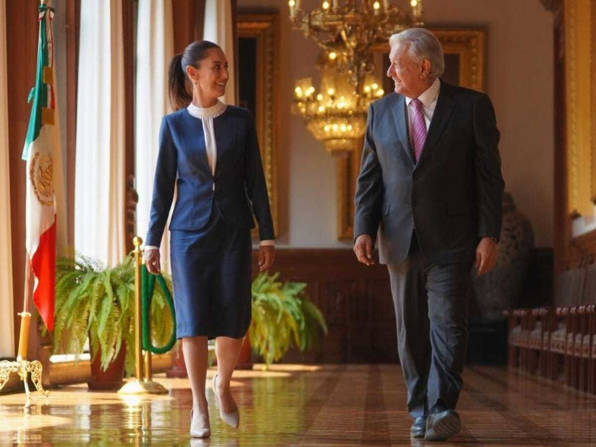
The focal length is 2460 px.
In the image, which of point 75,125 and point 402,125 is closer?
point 402,125

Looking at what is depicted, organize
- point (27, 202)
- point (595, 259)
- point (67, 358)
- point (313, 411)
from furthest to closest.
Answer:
1. point (595, 259)
2. point (67, 358)
3. point (27, 202)
4. point (313, 411)

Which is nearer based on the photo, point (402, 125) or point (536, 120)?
point (402, 125)

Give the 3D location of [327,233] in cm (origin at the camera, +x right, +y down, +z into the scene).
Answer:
(37, 13, 3111)

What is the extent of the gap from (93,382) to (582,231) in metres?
12.5

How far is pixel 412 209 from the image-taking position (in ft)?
29.2

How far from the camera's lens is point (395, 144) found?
29.7 feet

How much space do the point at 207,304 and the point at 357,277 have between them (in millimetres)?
22170

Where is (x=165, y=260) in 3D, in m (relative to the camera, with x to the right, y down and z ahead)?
(-1.15, 0.32, 21.38)

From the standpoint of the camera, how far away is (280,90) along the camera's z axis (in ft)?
102

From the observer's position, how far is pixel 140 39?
22105 millimetres

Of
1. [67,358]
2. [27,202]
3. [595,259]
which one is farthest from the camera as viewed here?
[595,259]

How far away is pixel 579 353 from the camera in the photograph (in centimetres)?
1709

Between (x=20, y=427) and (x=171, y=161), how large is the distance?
4.60ft

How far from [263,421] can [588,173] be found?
1600 cm

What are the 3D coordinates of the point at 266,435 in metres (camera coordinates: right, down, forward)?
(-0.12, 0.78, 9.09)

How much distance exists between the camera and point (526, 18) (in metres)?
31.5

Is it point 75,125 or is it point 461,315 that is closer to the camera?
point 461,315

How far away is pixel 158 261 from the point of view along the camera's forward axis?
897cm

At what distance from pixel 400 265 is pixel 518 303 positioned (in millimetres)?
21384

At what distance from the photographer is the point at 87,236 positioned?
19.3m

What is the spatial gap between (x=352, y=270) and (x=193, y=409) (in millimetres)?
22026

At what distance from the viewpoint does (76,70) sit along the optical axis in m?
19.0
